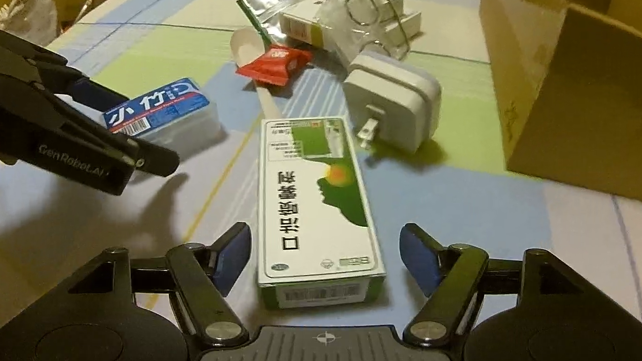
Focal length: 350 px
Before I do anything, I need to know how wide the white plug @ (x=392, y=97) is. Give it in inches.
2.4 in.
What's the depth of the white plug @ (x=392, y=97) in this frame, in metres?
0.205 m.
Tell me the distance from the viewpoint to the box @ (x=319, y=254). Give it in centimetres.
14.9 cm.
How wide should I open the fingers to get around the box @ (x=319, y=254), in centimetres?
5.4 cm.
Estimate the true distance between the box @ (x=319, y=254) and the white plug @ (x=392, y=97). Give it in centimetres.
10.4 cm.
